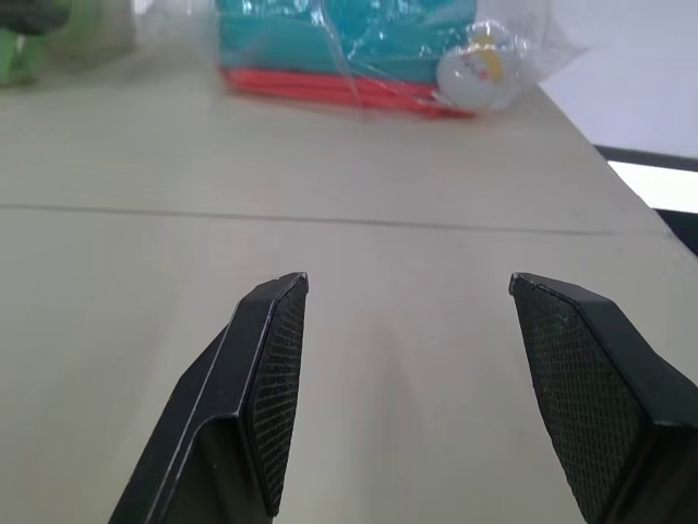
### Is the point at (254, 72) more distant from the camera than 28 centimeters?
Yes.

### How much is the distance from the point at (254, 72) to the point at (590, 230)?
28.5 centimeters.

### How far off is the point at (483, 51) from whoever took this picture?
34.8 centimeters.

